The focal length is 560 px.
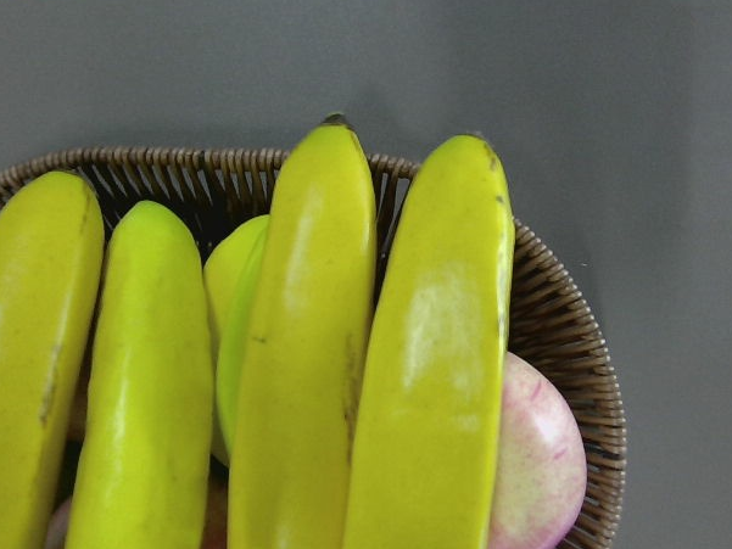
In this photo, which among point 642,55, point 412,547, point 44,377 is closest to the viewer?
point 412,547

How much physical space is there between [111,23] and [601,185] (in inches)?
9.53

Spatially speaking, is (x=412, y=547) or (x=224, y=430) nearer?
(x=412, y=547)

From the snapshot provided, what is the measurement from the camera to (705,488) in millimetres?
253

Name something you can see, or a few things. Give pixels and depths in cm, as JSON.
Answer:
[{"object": "wicker basket", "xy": [584, 364], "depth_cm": 21.5}, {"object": "pink-red apple", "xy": [537, 474], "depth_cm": 17.3}]

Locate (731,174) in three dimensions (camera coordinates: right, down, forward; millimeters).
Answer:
(161, -44, 248)

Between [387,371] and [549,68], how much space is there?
17.3 centimetres

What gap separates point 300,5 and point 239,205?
0.101m

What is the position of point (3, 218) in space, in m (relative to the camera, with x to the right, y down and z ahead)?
(-0.124, -0.019, 0.191)

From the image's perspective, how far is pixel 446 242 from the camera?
16.4cm

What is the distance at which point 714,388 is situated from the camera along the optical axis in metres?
0.252

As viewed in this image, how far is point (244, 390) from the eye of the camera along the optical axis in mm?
165

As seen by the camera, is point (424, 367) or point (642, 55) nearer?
point (424, 367)

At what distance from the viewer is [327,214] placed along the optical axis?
6.73 inches

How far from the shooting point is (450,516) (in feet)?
0.471

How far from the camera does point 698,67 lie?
0.814 feet

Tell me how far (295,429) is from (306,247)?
2.07 inches

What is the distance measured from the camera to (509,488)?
6.75 inches
